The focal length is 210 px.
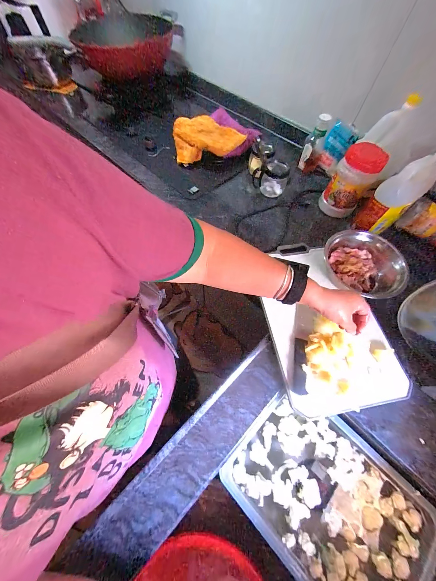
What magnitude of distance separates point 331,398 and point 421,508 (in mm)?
227

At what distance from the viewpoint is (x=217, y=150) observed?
2.274 ft

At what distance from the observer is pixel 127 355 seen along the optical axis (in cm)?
23.0

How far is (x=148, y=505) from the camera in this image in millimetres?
355

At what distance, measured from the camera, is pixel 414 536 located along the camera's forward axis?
14.24 inches

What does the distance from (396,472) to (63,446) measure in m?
0.556

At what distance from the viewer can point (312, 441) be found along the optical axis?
0.434 meters

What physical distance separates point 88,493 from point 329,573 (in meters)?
0.430

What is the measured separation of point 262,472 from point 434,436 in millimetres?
328

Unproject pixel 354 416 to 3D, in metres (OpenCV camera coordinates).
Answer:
(0.264, 0.244, 0.410)

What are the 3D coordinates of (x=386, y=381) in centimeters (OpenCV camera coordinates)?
(34.0, 18.4, 42.7)

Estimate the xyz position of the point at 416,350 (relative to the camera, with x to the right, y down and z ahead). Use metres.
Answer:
(0.416, 0.125, 0.444)

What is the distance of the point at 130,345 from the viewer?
0.238m

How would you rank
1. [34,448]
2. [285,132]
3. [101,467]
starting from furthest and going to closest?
[285,132], [101,467], [34,448]

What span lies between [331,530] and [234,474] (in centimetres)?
18.3

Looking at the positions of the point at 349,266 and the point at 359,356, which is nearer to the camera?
the point at 359,356

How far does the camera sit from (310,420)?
17.70 inches

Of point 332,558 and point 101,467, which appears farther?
point 332,558

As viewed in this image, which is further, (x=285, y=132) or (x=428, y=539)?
(x=285, y=132)

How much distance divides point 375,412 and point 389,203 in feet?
1.463

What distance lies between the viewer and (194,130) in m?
0.707

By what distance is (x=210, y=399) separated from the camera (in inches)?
16.64

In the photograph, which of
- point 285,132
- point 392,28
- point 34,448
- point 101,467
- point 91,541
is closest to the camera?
point 34,448
